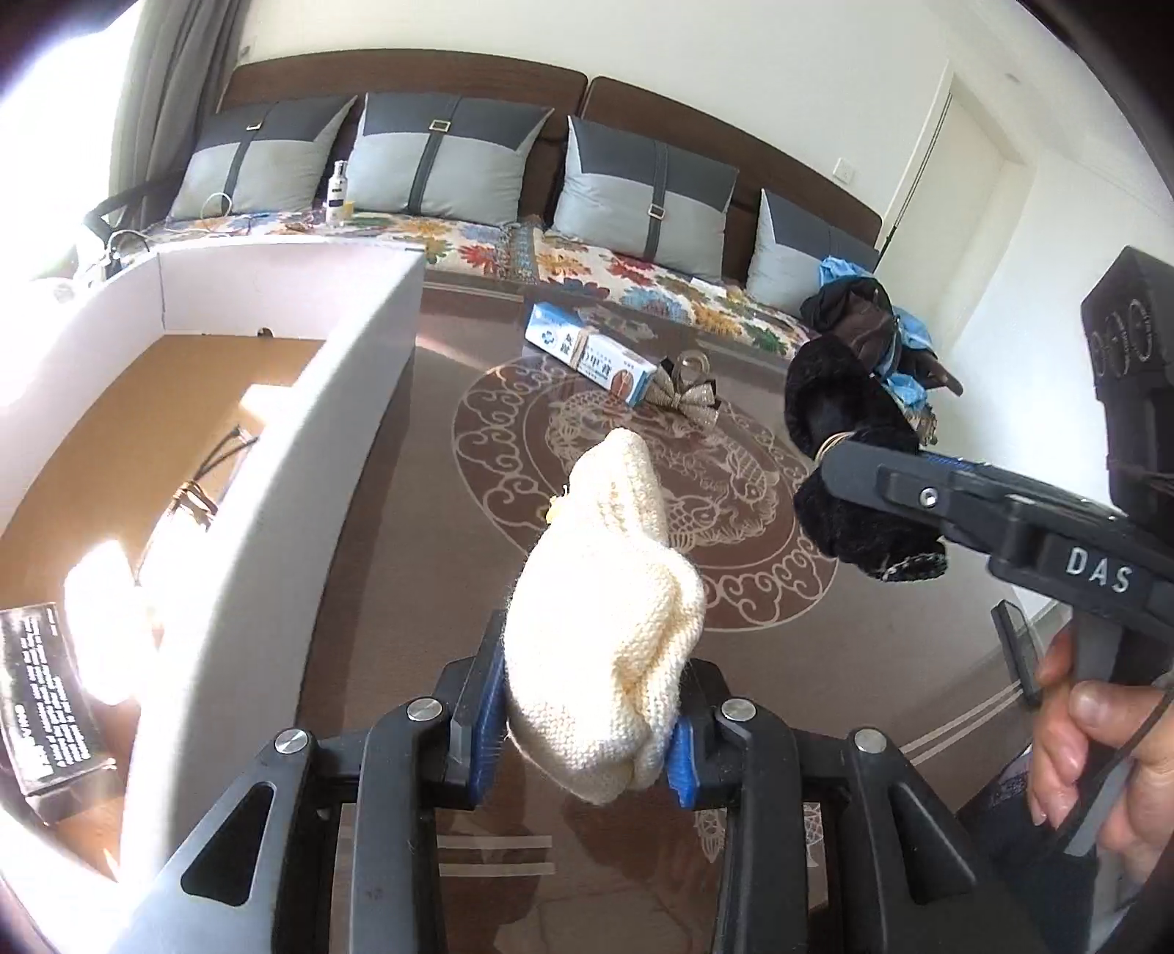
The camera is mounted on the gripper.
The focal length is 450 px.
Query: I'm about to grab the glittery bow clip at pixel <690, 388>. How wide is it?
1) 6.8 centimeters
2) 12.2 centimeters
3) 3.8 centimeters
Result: 1
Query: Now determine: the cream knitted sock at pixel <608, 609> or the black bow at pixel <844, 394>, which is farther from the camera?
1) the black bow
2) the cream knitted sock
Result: 1
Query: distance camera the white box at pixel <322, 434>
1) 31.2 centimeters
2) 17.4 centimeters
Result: 2
